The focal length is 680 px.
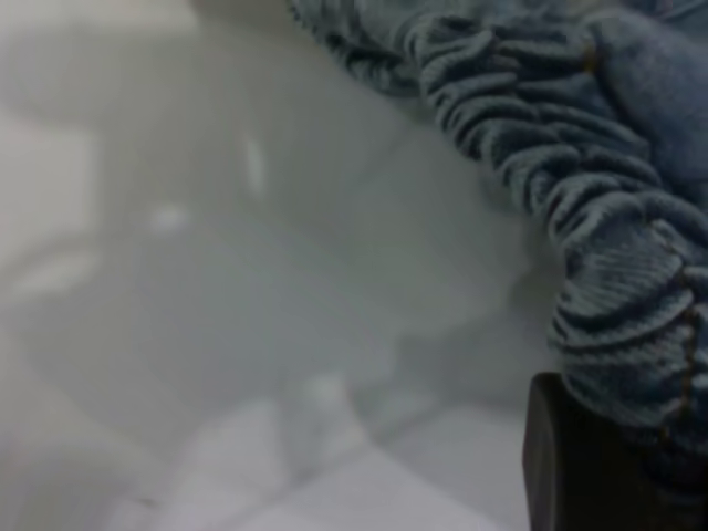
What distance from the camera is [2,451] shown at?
0.767 ft

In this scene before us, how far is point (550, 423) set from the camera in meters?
0.108

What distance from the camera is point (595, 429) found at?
0.107 metres

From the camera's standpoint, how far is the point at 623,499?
0.086m

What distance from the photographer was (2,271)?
0.219m

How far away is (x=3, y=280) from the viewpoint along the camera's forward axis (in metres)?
0.220

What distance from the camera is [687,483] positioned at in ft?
0.330
